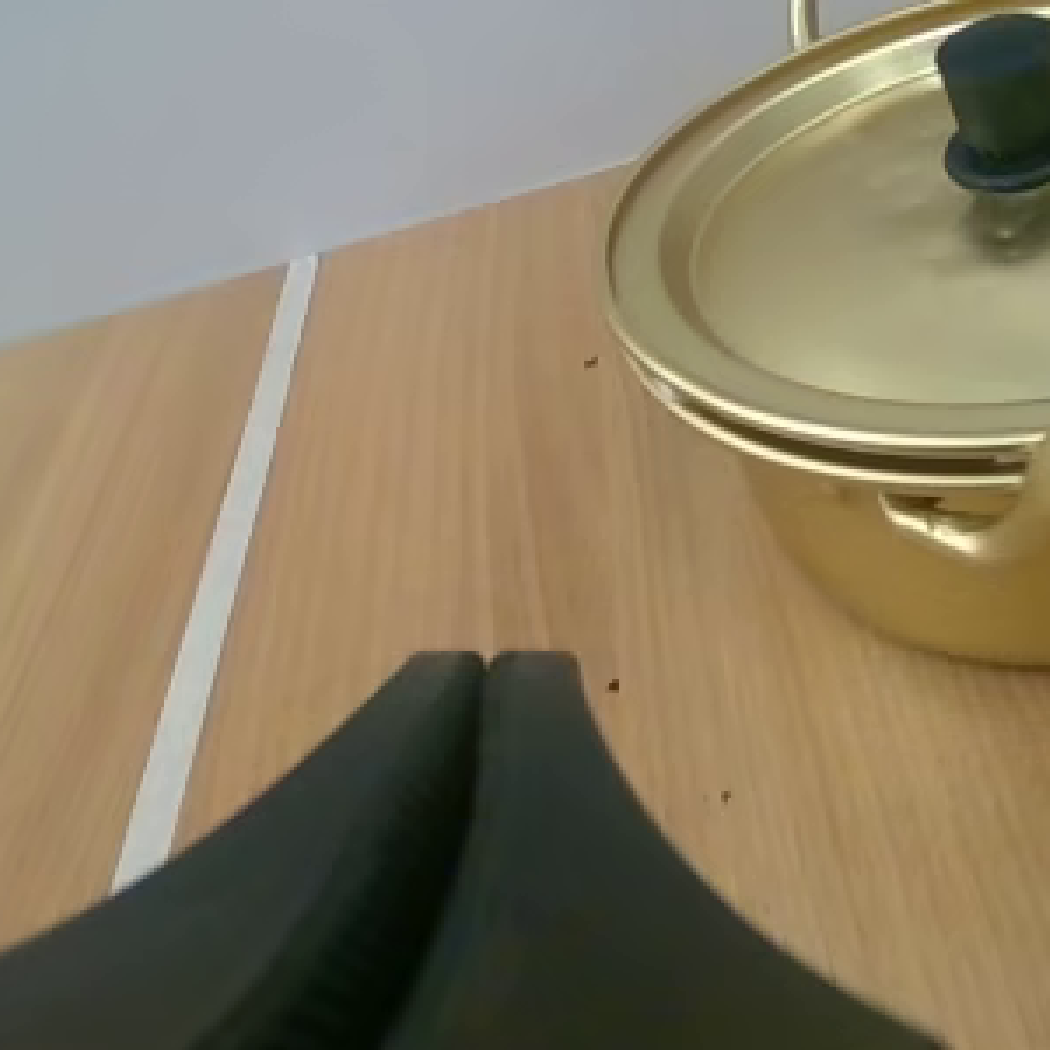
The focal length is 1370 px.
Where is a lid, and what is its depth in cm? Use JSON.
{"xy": [943, 232], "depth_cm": 25.3}
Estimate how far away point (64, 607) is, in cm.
36.2
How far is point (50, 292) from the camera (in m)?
0.495
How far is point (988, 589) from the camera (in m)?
0.233
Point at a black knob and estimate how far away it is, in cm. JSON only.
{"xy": [1020, 141], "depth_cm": 25.1}
